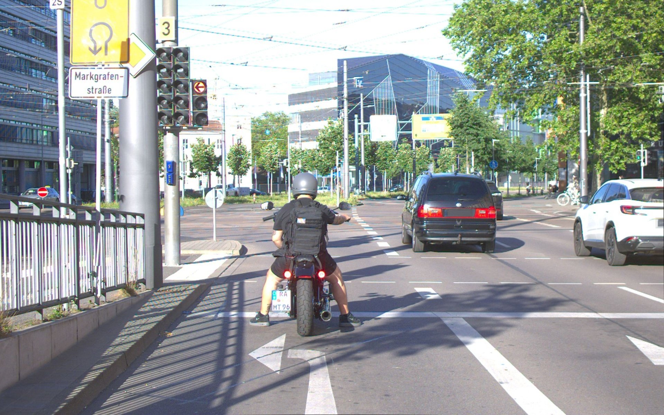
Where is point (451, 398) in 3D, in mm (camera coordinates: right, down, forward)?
(863, 1369, 8379)

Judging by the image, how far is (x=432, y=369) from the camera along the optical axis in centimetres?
972

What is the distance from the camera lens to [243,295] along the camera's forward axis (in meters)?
15.5

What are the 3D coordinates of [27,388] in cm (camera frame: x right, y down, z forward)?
(-200, 122, 785)

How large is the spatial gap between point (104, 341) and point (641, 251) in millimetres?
12992

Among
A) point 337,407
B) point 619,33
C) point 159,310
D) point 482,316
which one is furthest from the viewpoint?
point 619,33

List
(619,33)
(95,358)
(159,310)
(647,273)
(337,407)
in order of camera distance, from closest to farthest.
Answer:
(337,407) < (95,358) < (159,310) < (647,273) < (619,33)

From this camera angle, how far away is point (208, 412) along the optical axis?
25.8ft

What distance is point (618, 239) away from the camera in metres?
22.2

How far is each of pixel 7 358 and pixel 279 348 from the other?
3522 mm

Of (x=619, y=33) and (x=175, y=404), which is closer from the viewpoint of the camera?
(x=175, y=404)

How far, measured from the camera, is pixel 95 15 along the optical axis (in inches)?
468

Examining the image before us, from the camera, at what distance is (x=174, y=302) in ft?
44.4

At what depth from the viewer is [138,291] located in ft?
44.5

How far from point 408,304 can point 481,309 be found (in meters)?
0.95

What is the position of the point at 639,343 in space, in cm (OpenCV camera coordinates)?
(291, 131, 1114)

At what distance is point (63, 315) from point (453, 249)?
55.2ft

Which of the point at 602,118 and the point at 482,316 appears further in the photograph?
the point at 602,118

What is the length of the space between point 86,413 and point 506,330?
5641mm

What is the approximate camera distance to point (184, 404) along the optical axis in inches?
315

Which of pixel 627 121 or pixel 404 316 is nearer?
pixel 404 316

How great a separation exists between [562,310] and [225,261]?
8.75 m

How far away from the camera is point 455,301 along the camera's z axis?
589 inches
